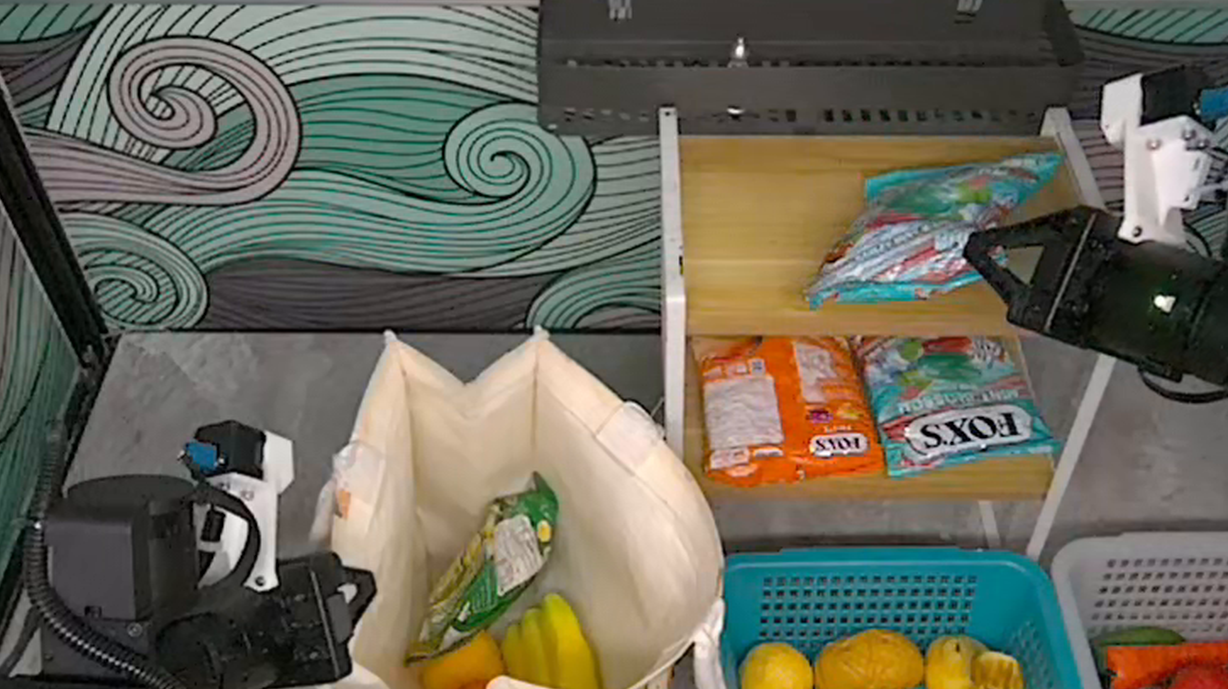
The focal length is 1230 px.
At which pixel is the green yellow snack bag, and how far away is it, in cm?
(505, 552), 93.9 cm
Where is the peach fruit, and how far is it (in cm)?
(478, 661), 93.5 cm
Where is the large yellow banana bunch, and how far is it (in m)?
(551, 645), 0.925 m
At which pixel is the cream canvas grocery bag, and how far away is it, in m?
(529, 564), 0.954 m
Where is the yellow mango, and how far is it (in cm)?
(866, 666), 93.9 cm
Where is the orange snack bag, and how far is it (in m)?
(778, 408), 0.934 m
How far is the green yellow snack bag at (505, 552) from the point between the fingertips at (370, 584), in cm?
19.3
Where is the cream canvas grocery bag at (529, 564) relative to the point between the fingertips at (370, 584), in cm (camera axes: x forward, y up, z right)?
19.7, -0.8, 8.3
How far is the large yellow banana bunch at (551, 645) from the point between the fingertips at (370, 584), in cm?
20.8
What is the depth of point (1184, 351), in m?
0.584
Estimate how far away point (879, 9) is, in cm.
96.3
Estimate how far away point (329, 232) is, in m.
1.182
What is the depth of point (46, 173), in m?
1.133
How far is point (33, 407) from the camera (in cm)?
117.9
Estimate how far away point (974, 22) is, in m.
0.968
